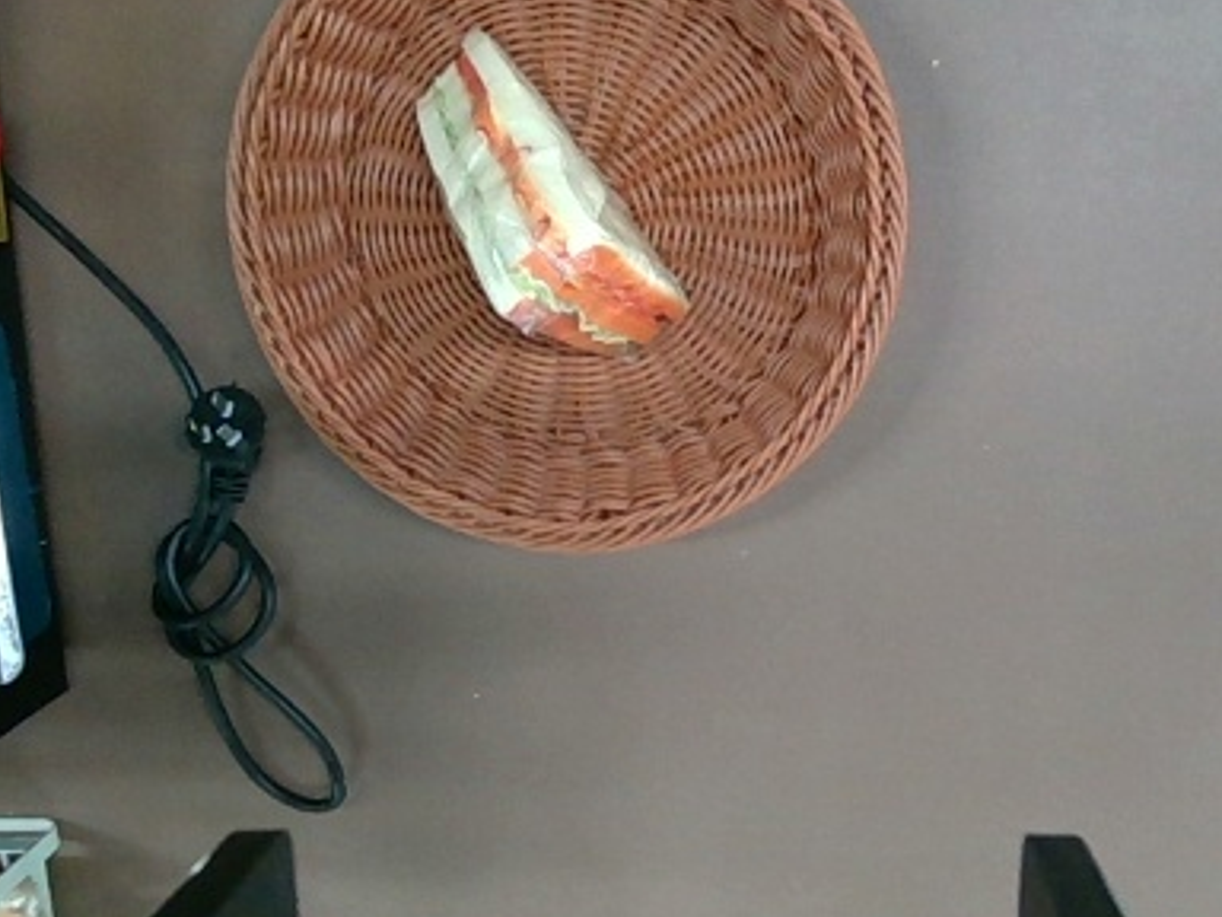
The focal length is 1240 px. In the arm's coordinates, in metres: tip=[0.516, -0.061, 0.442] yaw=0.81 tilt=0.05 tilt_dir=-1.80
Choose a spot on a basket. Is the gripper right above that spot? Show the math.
Basket: pixel (752, 316)
Going straight down, the gripper lands at: (769, 402)
Offset right in the picture ≈ -0.008 m
Offset up in the picture ≈ 0.038 m
Picture right, in the arm's axes = (cos(yaw), sin(yaw)) = (cos(0.81), sin(0.81)) = (0.689, 0.724)
Picture up, in the arm's axes = (-sin(yaw), cos(yaw)) = (-0.724, 0.689)
Move = offset right * picture right + offset up * picture up = -0.008 * (0.689, 0.724) + 0.038 * (-0.724, 0.689) = (-0.033, 0.020) m
New position = tip + move = (0.516, -0.061) + (-0.033, 0.020) = (0.483, -0.041) m
Distance to move = sqrt((-0.033)^2 + 0.020^2) = 0.039 m
Lined up (within 0.02 m)? 0.039 >= 0.02, so no
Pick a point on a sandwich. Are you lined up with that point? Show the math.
Sandwich: pixel (545, 205)
Going straight down, the gripper lands at: (769, 402)
Offset right in the picture ≈ -0.080 m
Offset up in the picture ≈ 0.088 m
Picture right, in the arm's axes = (cos(yaw), sin(yaw)) = (cos(0.81), sin(0.81)) = (0.689, 0.724)
Picture up, in the arm's axes = (-sin(yaw), cos(yaw)) = (-0.724, 0.689)
Move = offset right * picture right + offset up * picture up = -0.080 * (0.689, 0.724) + 0.088 * (-0.724, 0.689) = (-0.119, 0.003) m
New position = tip + move = (0.516, -0.061) + (-0.119, 0.003) = (0.397, -0.058) m
Distance to move = sqrt((-0.119)^2 + 0.003^2) = 0.119 m
Lined up (within 0.02 m)? 0.119 >= 0.02, so no
